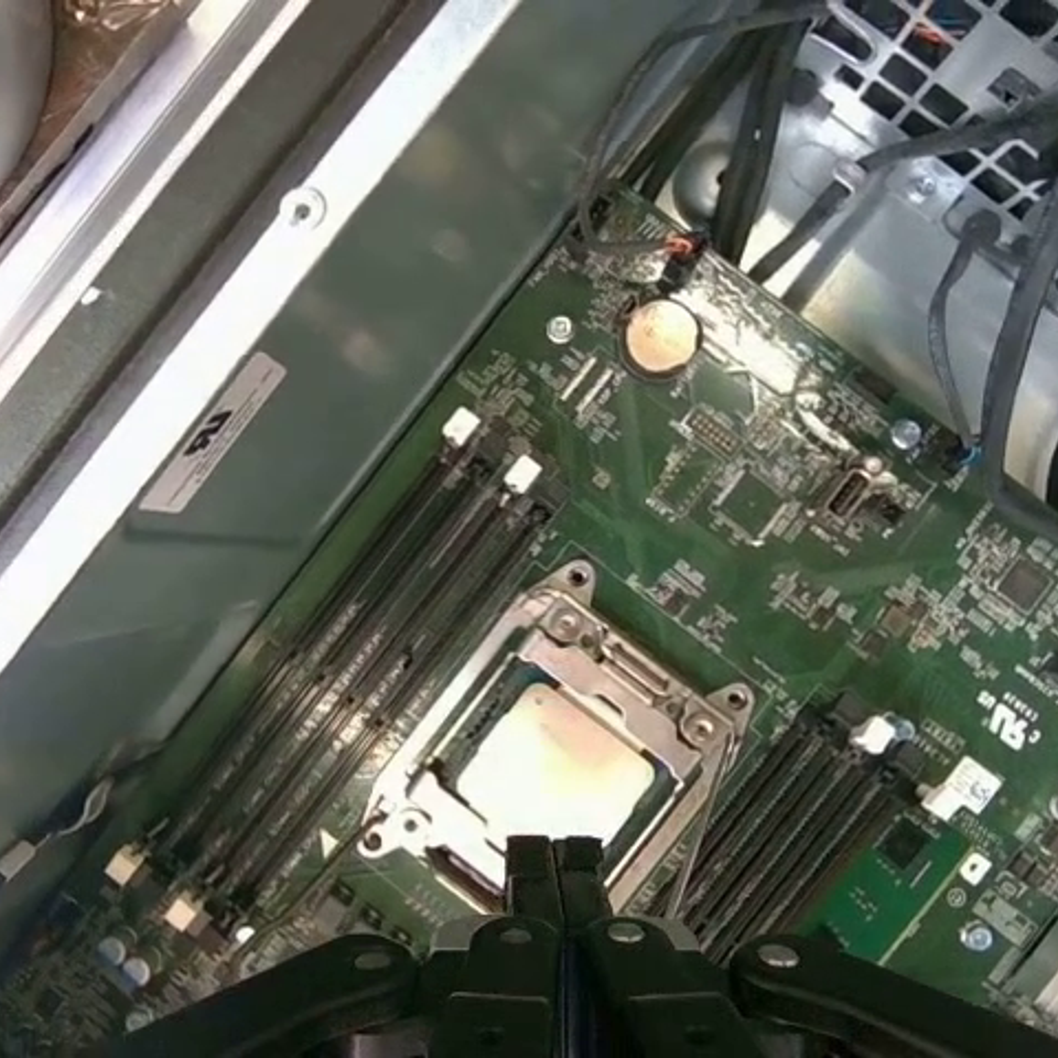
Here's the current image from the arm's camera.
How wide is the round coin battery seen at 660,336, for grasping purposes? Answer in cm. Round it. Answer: I'd estimate 2 cm.
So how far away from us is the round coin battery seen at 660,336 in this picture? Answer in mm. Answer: Depth: 239 mm.
